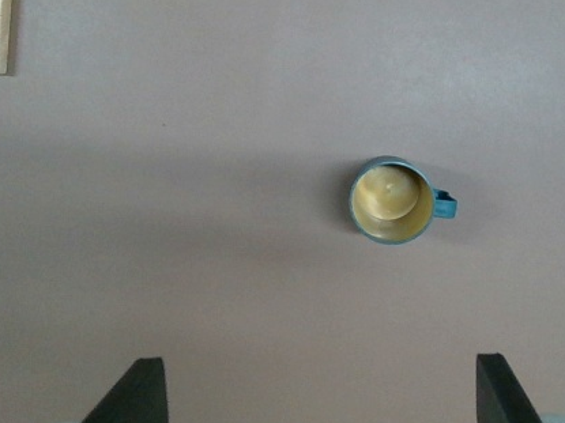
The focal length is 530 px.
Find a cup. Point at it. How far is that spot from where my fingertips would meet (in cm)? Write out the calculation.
Where the fingertips would meet: at (324, 362), depth ≈ 16.4 cm
Cup: at (396, 203), depth ≈ 60.0 cm
Forward = object depth - fingertip depth = 60.0 - 16.4 = 43.6 cm
Right of the fingertips ≈ 5.4 cm
Down from the fingertips ≈ -2.3 cm
Straight-line distance = √(forward² + right² + down²) = √(43.6² + 5.4² + (-2.3)²) = 44.0 cm
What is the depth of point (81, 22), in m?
0.59
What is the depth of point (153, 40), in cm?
59.0
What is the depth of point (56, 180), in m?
0.61
